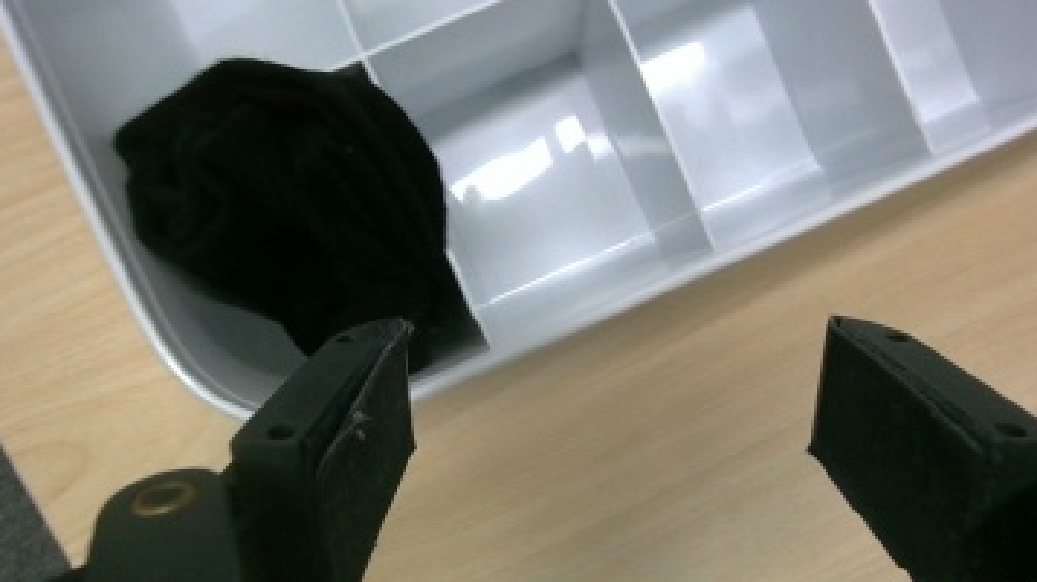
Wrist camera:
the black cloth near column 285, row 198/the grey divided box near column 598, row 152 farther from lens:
grey divided box
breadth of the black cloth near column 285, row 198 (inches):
3
